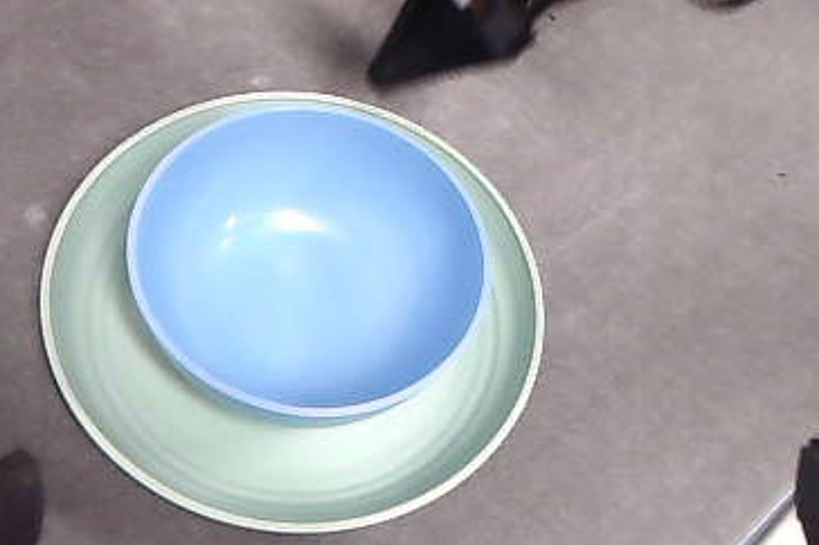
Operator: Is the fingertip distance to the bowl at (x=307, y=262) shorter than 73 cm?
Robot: yes
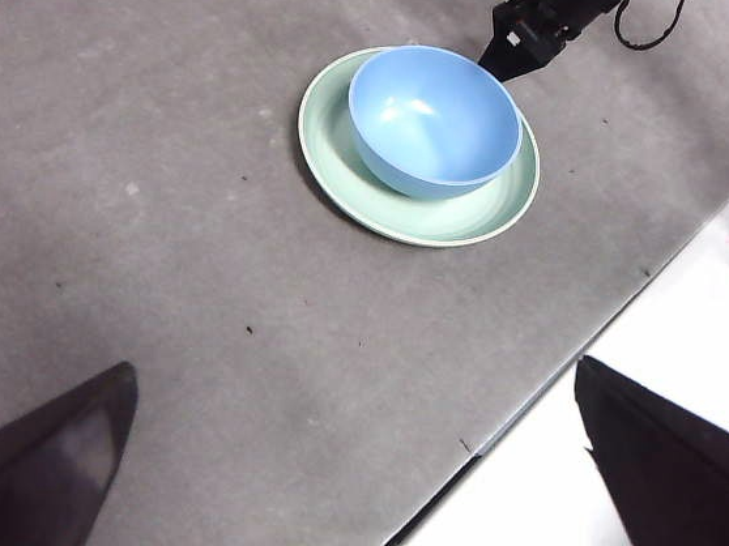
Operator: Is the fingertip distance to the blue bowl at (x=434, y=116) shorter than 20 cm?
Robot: no
